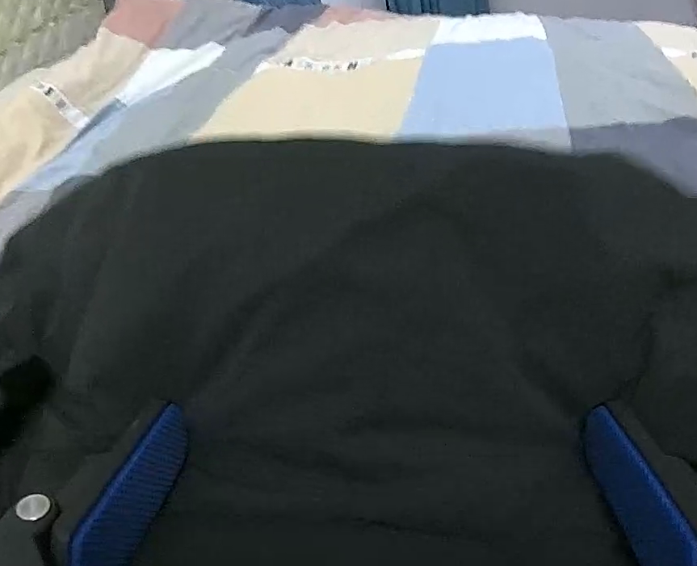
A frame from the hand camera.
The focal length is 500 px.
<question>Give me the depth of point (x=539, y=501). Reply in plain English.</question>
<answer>Looks like 9.4 centimetres.</answer>
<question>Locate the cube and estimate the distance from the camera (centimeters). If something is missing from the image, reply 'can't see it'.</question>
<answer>can't see it</answer>
